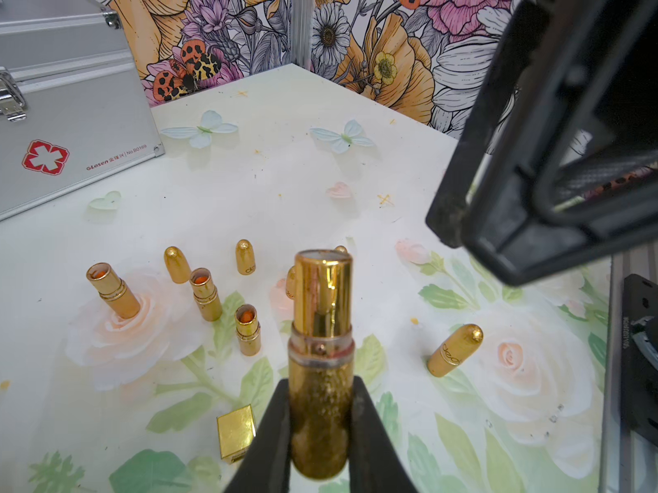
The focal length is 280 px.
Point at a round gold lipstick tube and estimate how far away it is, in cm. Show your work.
Pixel: (320, 298)
Edges: (288, 364), (353, 364)
Apparent size = 353 − 288 = 65 px
Actual size ≈ 1.9 cm
Depth = focal length × actual size ÷ apparent size = 280 × 1.9 ÷ 65 = 8.2 cm
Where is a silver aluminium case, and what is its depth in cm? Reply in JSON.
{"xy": [43, 141], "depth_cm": 30.3}
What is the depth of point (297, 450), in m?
0.083
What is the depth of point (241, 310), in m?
0.216
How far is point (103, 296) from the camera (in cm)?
23.2
